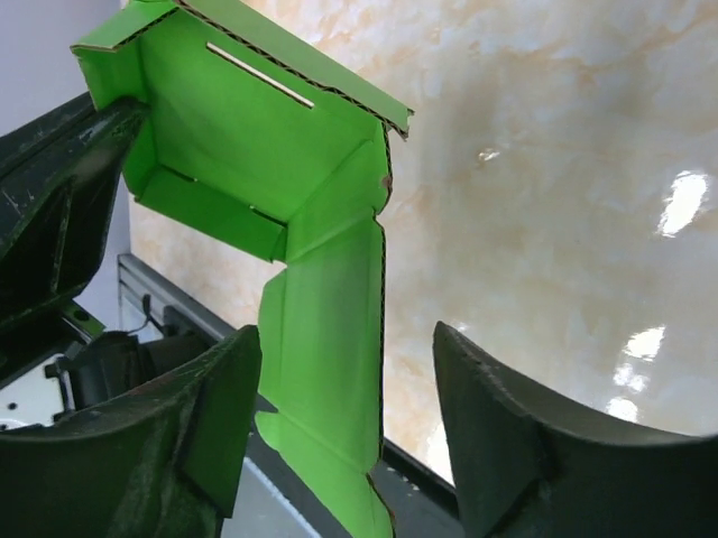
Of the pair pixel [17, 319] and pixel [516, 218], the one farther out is pixel [516, 218].
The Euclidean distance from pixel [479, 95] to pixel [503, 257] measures 0.09 m.
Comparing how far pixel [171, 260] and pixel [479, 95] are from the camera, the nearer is pixel [479, 95].
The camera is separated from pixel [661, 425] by 0.20 m.
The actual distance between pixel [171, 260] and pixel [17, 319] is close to 0.45 m.
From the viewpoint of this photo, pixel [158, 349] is 0.49 m away.
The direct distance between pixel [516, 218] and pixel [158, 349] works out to 0.42 m.
